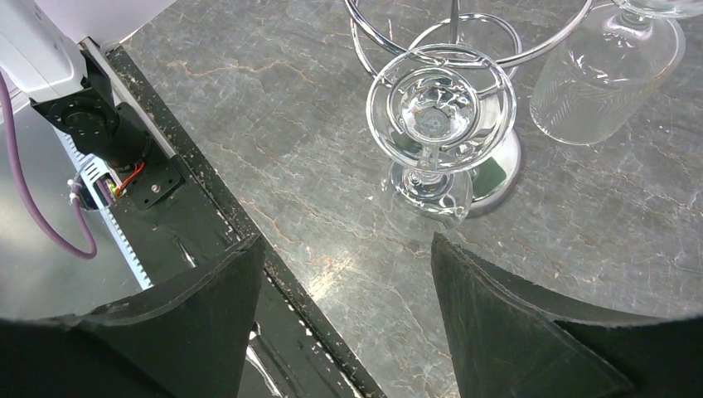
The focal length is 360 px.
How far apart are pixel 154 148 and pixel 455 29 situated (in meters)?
0.433

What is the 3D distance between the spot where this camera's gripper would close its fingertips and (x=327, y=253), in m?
0.260

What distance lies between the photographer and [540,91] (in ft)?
0.867

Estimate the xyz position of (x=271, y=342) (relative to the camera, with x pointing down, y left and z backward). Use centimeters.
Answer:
(15.0, 8.3, -37.8)

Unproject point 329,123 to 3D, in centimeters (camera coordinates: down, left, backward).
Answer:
(-10.1, 2.7, -47.2)

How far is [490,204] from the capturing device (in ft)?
1.279

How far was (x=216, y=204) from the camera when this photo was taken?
1.520 ft

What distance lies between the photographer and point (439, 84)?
0.588 ft

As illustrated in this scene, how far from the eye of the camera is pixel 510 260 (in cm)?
36.5

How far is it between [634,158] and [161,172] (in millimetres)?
571

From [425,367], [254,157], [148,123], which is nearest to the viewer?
[425,367]

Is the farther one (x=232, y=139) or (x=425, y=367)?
(x=232, y=139)

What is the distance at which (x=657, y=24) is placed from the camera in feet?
0.648

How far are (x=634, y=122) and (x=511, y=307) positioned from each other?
1.449 feet

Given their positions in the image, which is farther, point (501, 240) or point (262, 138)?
point (262, 138)

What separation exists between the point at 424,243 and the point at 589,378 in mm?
336

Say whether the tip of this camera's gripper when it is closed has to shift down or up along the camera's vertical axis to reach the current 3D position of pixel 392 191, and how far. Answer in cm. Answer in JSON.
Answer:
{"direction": "up", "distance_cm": 2.8}

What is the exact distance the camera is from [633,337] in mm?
44

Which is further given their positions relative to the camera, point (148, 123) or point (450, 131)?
point (148, 123)

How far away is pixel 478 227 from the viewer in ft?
1.259

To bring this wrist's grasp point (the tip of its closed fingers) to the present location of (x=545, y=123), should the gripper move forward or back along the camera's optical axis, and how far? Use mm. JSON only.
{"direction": "forward", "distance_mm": 120}

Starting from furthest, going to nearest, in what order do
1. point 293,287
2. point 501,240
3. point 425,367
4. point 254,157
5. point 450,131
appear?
1. point 254,157
2. point 293,287
3. point 501,240
4. point 425,367
5. point 450,131

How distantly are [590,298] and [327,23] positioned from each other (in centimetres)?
49.3

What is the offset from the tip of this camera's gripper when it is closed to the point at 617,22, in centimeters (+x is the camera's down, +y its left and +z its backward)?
(-11.9, -15.5, -5.4)

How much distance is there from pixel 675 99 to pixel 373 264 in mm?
384

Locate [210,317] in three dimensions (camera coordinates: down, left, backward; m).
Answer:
(0.030, 0.036, -0.092)

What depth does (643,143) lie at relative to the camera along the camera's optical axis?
0.385 meters
